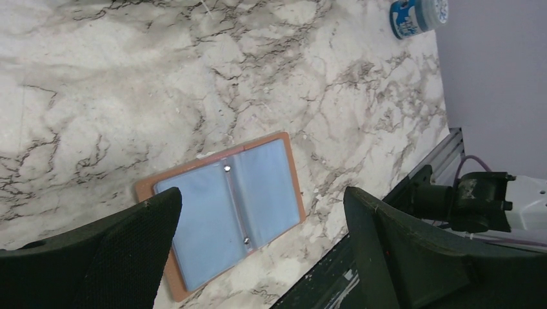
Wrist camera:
For the log: distance between pixel [155, 76] and pixel [162, 15]? Report lengths in cm.
5.0
Which is at less depth: pixel [134, 99] or pixel [471, 242]?
pixel [471, 242]
So how far away from us is pixel [83, 147] in this picture? Report lengths in cm.
18.5
What distance is pixel [15, 206] from the camera at? Report lengths in cm.
16.3
What's the depth of pixel [155, 76] in this frame? Report lengths in cm.
21.6
